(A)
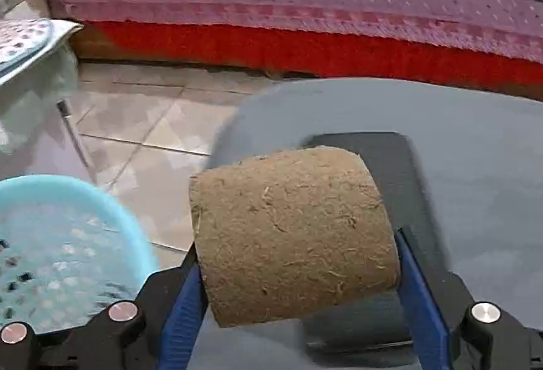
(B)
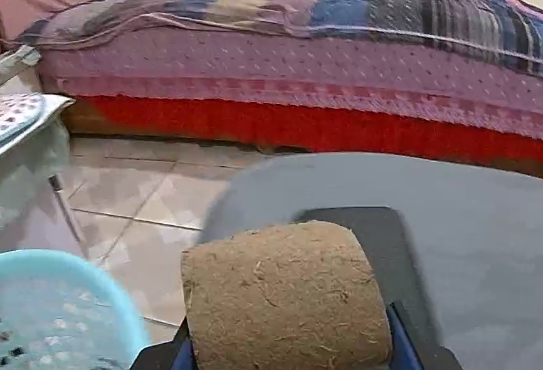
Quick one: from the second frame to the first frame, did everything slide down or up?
Up
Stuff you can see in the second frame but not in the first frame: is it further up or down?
Up
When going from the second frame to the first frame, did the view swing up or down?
Down
